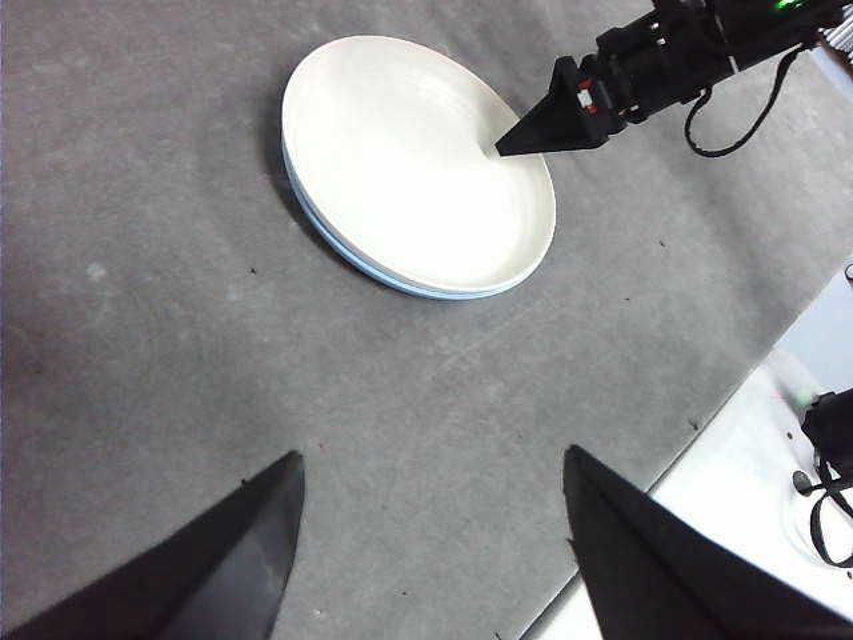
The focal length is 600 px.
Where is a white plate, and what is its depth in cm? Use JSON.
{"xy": [392, 127], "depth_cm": 45.1}
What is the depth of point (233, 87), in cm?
40.9
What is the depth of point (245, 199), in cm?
37.6
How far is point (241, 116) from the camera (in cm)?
40.2
